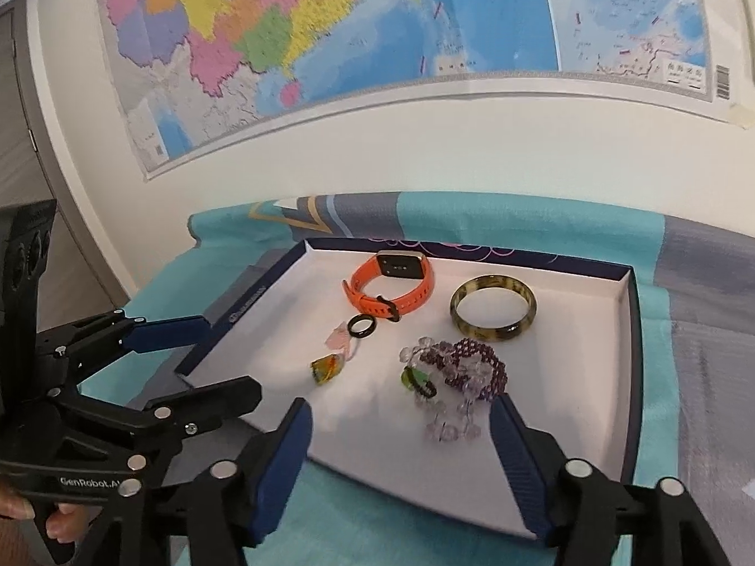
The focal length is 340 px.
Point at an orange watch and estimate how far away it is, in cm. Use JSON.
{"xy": [404, 265], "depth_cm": 27.9}
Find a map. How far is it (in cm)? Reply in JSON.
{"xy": [221, 63], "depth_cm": 30.4}
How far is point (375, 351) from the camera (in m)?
0.236
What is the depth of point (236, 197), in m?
0.468
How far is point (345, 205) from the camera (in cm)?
36.0
